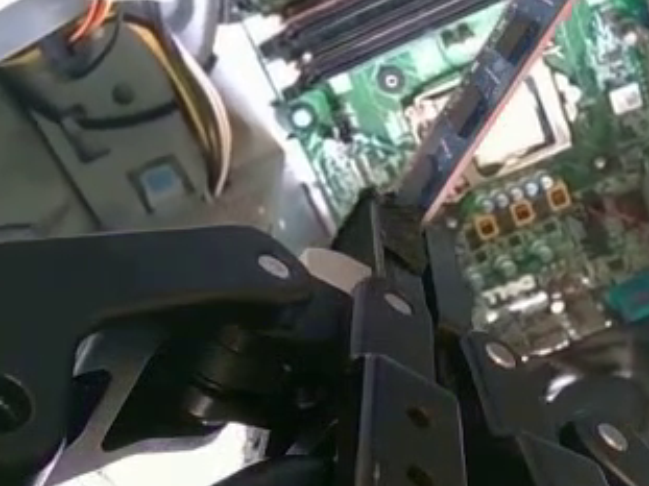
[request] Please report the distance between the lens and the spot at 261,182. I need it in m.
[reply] 0.362
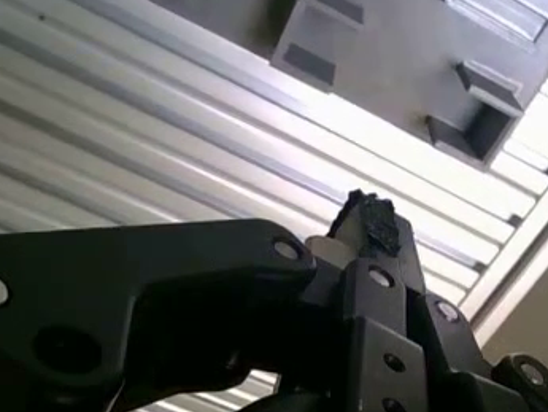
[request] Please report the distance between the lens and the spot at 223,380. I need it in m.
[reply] 0.104
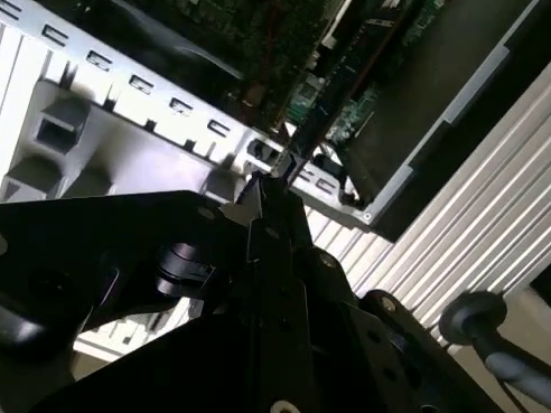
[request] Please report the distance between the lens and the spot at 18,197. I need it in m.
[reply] 0.415
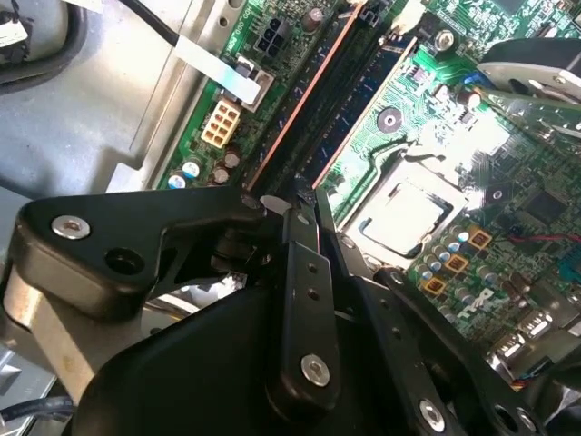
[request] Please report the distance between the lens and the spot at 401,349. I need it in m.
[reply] 0.078
